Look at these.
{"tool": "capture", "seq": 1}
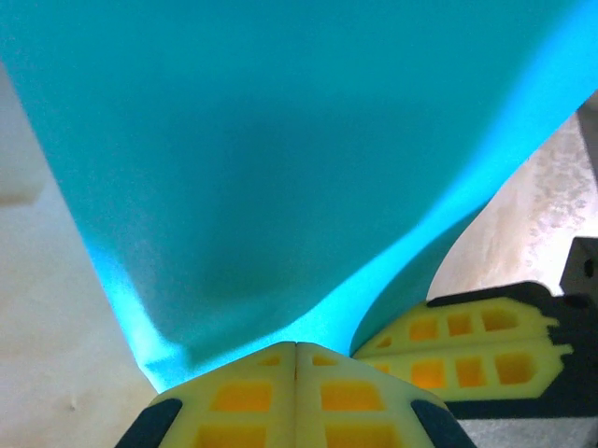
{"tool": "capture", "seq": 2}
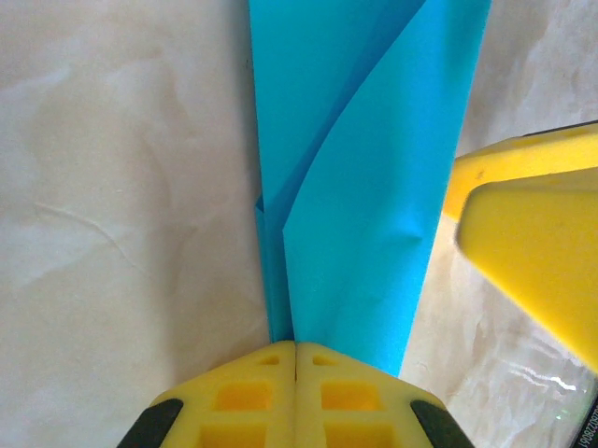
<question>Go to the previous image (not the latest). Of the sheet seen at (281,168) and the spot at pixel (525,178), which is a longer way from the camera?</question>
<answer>the spot at pixel (525,178)</answer>
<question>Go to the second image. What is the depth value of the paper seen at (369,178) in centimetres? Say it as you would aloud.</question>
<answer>ten centimetres</answer>
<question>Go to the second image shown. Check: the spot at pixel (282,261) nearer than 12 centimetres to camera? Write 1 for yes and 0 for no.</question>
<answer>1</answer>
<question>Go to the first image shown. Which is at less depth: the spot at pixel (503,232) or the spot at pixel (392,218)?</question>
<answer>the spot at pixel (392,218)</answer>
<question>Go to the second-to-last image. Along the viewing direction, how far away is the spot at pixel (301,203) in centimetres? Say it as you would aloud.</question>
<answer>ten centimetres</answer>
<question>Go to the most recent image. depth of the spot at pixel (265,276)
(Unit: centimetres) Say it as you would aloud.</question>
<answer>nine centimetres</answer>
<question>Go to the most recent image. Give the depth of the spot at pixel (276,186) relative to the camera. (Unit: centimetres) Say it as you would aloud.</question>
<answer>eight centimetres</answer>
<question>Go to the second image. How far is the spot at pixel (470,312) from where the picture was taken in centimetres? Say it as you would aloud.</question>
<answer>fifteen centimetres</answer>
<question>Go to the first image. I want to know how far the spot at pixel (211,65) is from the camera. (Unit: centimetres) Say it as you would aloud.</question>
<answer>seven centimetres</answer>
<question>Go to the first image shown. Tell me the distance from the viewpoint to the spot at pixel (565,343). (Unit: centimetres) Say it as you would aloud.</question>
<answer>ten centimetres</answer>
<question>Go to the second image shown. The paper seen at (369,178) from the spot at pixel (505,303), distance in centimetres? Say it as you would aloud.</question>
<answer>twelve centimetres</answer>
